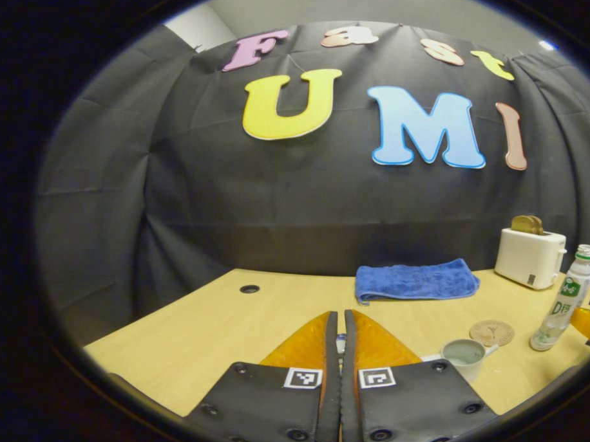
1. Could you estimate how much farther the surface at <292, 264> is from the camera than the surface at <409, 188>?
14.6 cm
2. How far is the surface at <498, 281> from me, looking through this camera?
35.6 cm
3. How far off is the desk located at <201, 334> from whoever took this picture?
32.7 cm
4. distance camera the surface at <224, 84>
64.0 cm
5. Report the depth value at the surface at <435, 172>.
48.4 cm
6. Give me the range from the camera to the surface at <283, 191>.
61.7 cm
7. Depth estimate for the surface at <197, 196>, please.
67.2 cm
8. Please determine how far apart the desk located at <201, 334> and the surface at <197, 196> are.
51.4 cm
